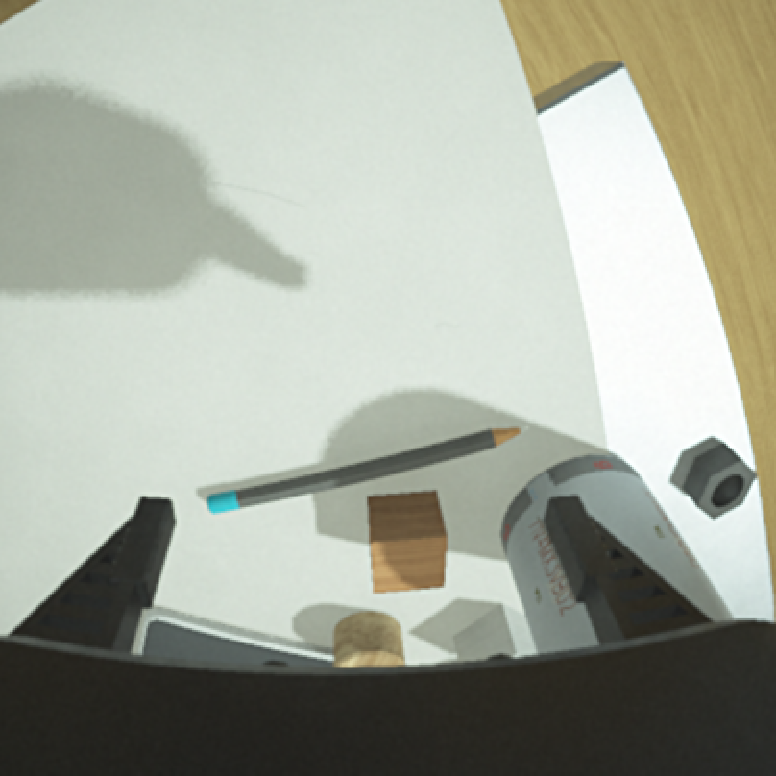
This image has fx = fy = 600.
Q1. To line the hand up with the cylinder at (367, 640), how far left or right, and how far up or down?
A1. Right 0.01 meters / down 0.15 meters.

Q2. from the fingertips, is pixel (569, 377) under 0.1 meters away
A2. No.

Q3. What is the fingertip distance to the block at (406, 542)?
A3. 0.09 meters.

